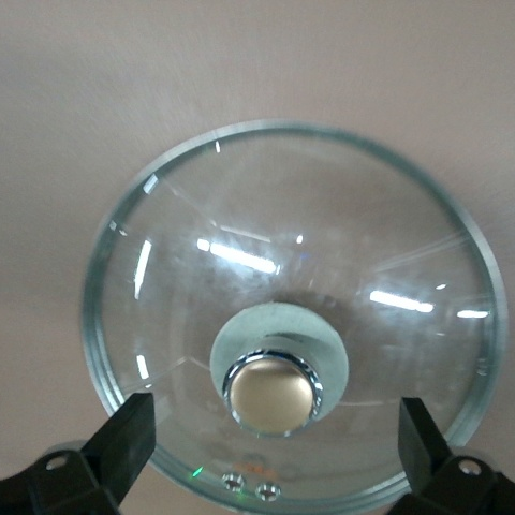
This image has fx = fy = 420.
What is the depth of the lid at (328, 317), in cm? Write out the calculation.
Real span ~ 24.8 cm
Endpoints: (83, 317), (504, 317)
Span in pixels = 504 - 83 = 421 px
Depth = focal length * real span / span in pixels = 420 * 24.8 / 421 = 24.7 cm
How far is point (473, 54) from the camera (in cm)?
20.7
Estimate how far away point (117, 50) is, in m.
0.217
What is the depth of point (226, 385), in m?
0.185
